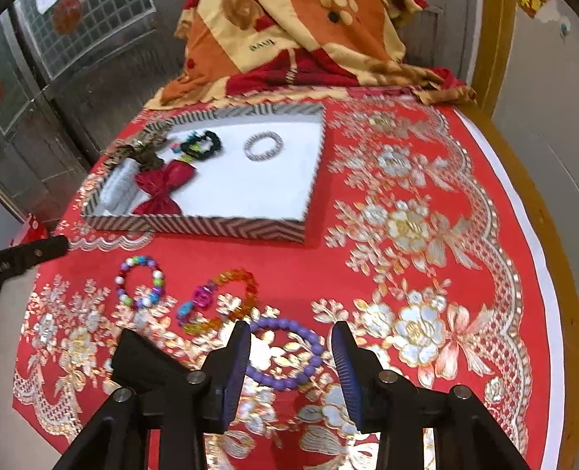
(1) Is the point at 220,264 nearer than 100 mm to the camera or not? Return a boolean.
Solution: False
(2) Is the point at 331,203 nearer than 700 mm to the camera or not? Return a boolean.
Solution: True
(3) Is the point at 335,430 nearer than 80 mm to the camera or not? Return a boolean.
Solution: False
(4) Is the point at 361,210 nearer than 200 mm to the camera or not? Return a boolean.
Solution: False
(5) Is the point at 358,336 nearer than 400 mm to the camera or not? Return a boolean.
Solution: True
